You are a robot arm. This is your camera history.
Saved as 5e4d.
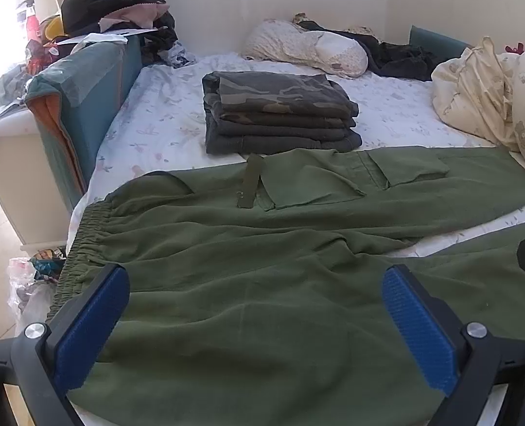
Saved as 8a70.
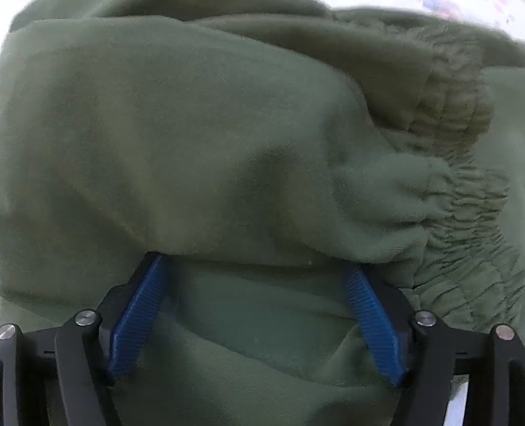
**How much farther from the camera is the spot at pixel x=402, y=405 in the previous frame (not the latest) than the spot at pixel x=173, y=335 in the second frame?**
12.4 cm

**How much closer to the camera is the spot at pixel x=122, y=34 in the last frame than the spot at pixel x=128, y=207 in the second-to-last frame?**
34.2 cm

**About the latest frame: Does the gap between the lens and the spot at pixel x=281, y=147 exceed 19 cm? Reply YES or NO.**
NO

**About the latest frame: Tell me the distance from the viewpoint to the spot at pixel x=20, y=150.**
~8.0 cm

